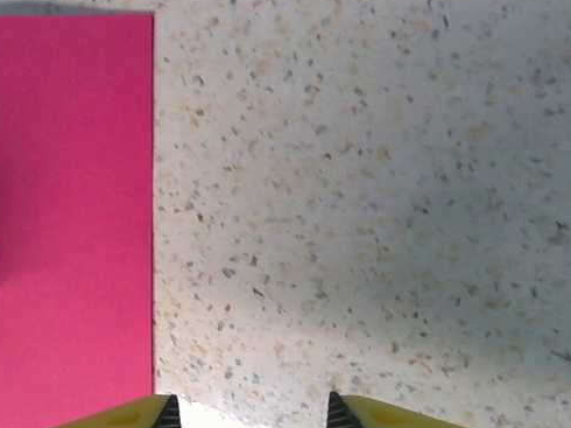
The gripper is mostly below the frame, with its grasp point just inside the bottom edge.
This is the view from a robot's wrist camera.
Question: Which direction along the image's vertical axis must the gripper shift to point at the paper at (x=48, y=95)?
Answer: Up

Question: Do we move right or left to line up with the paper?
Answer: Left

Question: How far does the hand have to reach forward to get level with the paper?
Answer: Around 112 mm

